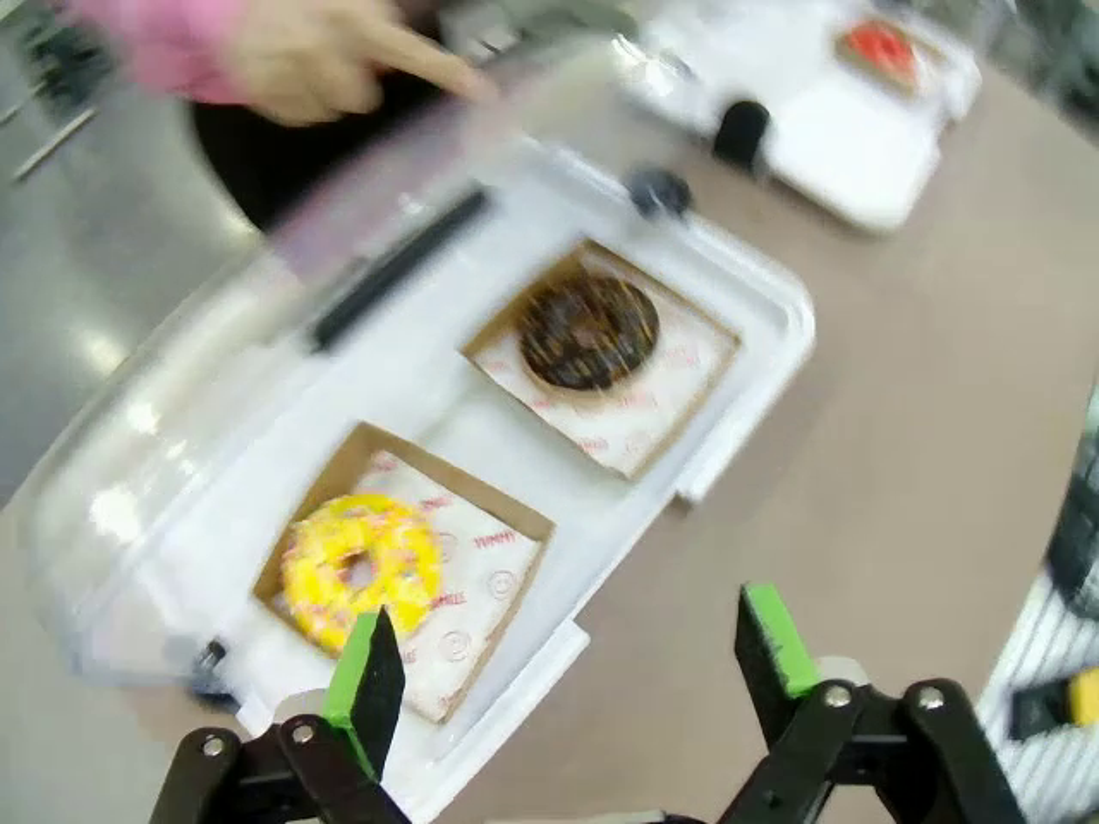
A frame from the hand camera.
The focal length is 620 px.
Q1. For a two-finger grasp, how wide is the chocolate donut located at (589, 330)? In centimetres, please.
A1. 9.0 centimeters.

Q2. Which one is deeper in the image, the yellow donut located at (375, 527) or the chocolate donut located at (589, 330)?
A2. The chocolate donut.

